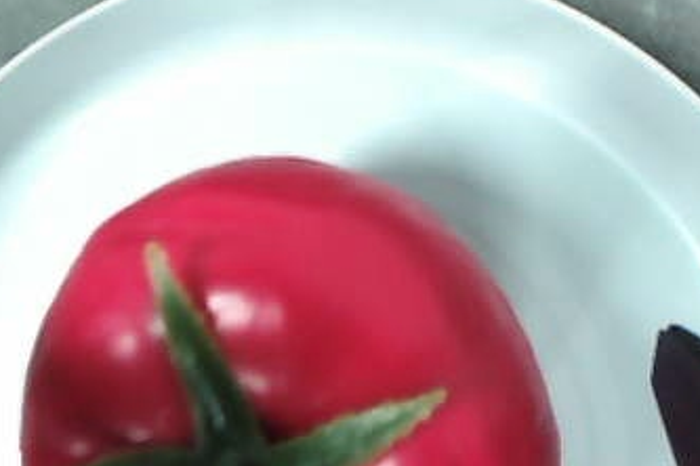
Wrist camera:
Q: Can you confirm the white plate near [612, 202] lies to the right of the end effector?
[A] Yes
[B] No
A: A
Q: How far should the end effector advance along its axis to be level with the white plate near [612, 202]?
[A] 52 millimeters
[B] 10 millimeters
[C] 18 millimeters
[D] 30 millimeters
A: A
